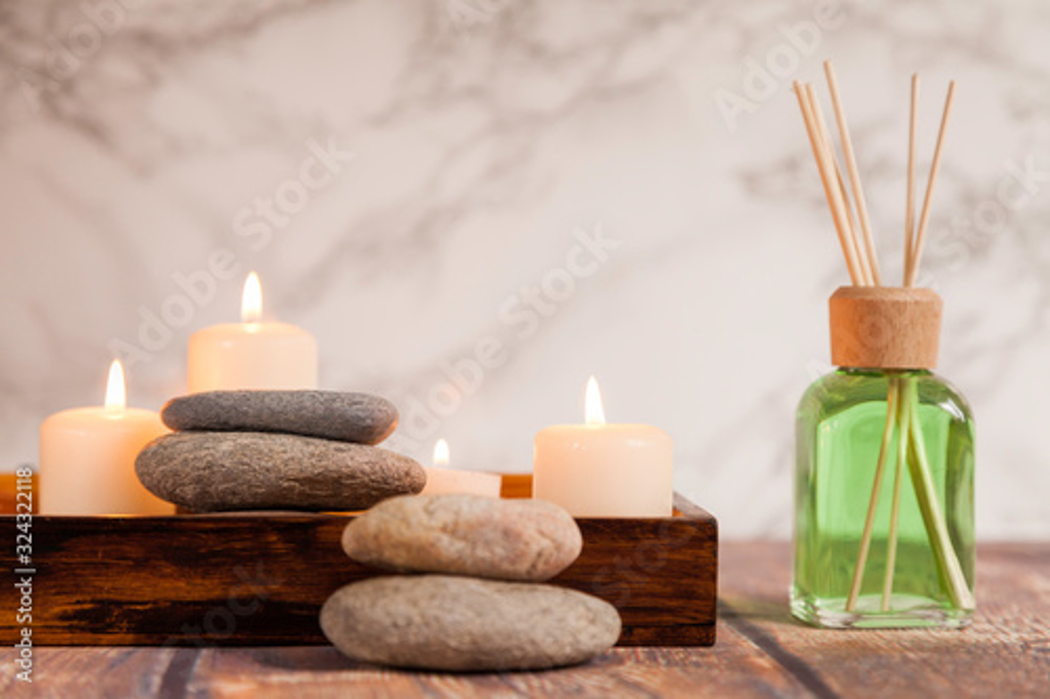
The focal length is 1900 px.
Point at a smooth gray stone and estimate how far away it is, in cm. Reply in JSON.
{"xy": [467, 624], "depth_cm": 63.4}
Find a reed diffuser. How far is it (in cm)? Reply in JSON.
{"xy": [880, 425], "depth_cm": 72.7}
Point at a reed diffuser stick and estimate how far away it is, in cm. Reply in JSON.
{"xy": [874, 498], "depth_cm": 71.5}
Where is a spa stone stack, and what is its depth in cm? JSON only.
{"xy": [467, 588], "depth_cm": 64.1}
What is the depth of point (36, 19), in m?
0.929
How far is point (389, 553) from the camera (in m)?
0.649
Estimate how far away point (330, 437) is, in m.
0.698
